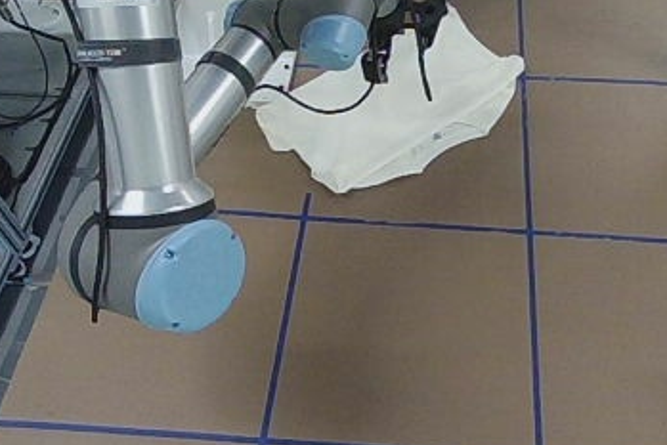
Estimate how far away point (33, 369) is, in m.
1.083
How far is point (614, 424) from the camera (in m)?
1.033
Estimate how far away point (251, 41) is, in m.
0.915
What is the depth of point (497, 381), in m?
1.071
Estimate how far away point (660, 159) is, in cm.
133.2
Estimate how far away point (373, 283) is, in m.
1.169
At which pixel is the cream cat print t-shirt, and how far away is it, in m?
(343, 132), 1.347 m
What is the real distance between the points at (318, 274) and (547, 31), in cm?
78.5
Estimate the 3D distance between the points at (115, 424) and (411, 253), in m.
0.532
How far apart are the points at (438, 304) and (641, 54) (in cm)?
76.4
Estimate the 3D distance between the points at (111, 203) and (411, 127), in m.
0.779
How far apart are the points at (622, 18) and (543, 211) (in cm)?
59.4
